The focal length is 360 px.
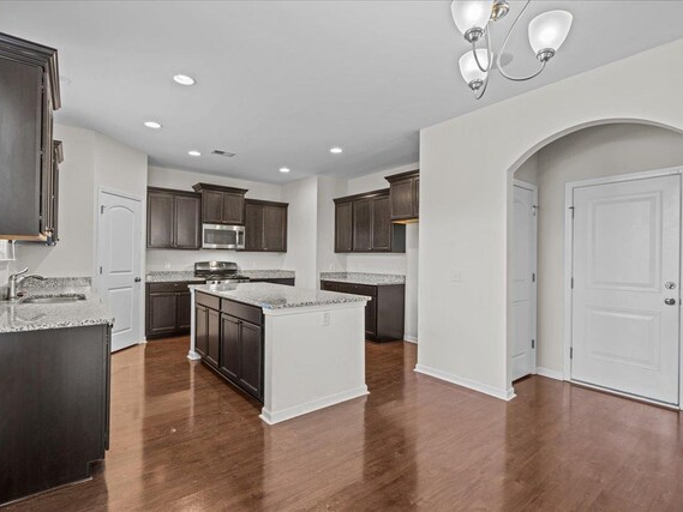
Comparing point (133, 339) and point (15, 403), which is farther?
point (133, 339)

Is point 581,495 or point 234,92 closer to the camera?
point 581,495

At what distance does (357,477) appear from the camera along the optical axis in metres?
2.13

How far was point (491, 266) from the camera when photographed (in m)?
3.52

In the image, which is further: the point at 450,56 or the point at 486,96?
the point at 486,96

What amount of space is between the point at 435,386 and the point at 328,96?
3018 millimetres

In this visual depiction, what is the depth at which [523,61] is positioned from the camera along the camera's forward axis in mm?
2781

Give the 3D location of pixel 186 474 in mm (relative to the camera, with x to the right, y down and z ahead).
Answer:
(-921, 1297, 2141)

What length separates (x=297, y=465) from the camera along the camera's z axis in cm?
224

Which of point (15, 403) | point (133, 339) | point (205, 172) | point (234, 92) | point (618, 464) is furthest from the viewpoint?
point (205, 172)

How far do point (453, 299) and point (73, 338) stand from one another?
325 cm

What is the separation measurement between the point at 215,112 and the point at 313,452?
3332 mm

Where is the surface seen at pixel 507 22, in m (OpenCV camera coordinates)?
(1.04, -1.48, 2.32)

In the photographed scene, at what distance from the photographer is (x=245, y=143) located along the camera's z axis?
4.82 metres

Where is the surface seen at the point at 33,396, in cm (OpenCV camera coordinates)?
(-166, 75, 192)

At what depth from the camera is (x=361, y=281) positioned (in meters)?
6.23

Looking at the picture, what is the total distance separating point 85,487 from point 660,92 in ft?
14.5

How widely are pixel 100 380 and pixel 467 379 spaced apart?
315 cm

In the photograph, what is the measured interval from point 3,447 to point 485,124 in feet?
14.0

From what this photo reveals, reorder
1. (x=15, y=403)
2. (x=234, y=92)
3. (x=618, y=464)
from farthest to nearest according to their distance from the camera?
(x=234, y=92) → (x=618, y=464) → (x=15, y=403)

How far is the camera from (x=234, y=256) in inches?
273

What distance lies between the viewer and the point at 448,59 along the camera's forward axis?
2.73 metres

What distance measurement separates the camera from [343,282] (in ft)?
19.7
